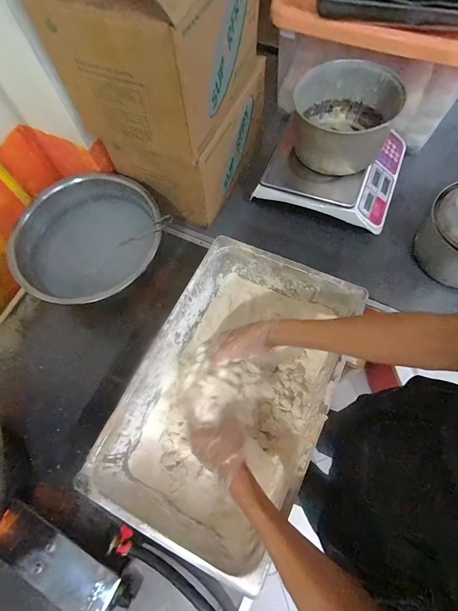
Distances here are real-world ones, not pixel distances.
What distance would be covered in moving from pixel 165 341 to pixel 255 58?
2.105ft

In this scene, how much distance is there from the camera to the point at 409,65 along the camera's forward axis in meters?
0.706

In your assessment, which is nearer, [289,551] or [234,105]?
[289,551]

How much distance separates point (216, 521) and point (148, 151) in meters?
0.746

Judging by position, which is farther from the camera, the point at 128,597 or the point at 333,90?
the point at 333,90

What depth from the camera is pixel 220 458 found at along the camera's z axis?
0.462 m

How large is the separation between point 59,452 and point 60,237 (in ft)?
1.587

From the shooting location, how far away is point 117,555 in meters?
0.550

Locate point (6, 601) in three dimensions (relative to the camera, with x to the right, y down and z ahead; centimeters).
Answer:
(-38.6, 51.2, 53.7)

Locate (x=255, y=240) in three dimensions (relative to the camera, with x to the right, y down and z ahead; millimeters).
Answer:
(79, -189, 914)

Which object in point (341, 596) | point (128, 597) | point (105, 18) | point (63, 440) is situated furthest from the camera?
point (63, 440)

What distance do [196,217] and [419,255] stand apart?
575 mm

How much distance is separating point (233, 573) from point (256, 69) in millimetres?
954

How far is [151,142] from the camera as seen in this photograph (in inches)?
25.84

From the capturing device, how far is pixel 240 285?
2.361 ft

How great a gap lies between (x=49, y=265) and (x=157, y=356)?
1.235 feet

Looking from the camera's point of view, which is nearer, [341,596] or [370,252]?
[341,596]

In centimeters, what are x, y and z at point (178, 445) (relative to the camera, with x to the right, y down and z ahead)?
(-10.4, 29.1, 64.1)

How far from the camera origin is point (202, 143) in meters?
0.769

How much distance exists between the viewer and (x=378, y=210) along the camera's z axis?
765 mm

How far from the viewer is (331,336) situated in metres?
0.474

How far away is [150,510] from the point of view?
0.516m

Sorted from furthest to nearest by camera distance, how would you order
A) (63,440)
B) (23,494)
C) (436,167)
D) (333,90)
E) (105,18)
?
(436,167), (333,90), (63,440), (23,494), (105,18)
